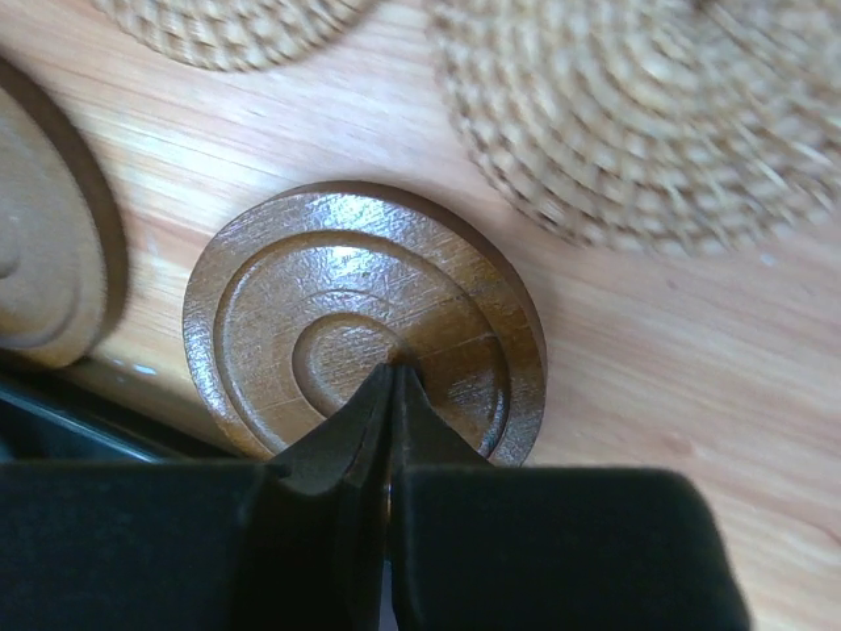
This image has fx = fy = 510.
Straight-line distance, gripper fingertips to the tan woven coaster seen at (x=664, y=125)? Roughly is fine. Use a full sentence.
The distance from the fingertips to the tan woven coaster seen at (x=664, y=125) is 93 mm.
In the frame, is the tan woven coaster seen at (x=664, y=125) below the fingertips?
No.
